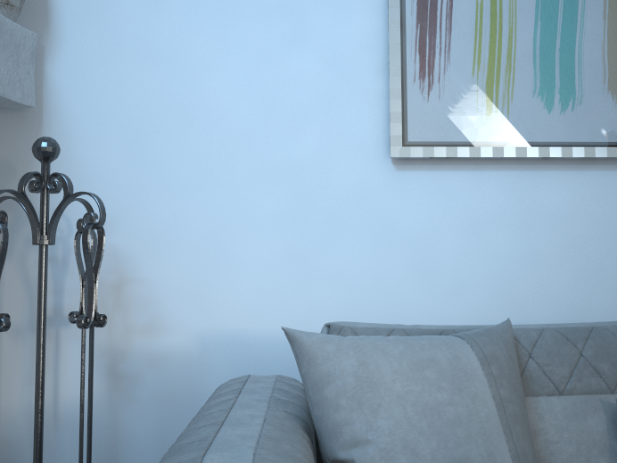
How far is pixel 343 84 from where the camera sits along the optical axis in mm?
2434

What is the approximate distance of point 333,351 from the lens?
58.8 inches

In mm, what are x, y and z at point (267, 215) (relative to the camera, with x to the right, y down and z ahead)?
(-124, -49, 2410)

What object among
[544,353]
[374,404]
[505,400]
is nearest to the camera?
[374,404]

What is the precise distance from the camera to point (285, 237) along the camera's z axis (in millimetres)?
2407

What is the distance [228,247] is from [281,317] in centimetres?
26

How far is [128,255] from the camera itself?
2402 millimetres

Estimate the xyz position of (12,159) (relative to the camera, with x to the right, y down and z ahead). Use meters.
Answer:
(-0.88, -0.22, 2.42)

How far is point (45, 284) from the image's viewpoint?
208cm

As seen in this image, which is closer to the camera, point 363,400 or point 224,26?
point 363,400

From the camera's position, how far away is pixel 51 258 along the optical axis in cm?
240

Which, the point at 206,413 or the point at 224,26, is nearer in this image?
the point at 206,413

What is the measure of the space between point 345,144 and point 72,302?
0.94 metres

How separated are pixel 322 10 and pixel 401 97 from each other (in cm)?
37

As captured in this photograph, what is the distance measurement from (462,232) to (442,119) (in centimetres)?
35

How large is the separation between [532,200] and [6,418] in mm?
1689

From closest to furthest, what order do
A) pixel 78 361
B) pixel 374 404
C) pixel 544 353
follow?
pixel 374 404 → pixel 544 353 → pixel 78 361

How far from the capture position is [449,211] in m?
2.41

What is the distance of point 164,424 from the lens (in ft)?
7.79

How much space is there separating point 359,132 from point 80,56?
2.87ft

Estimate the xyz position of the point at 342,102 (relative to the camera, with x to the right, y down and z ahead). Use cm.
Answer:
(11, -40, 243)

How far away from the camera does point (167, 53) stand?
2438 mm

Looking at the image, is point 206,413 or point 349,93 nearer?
point 206,413
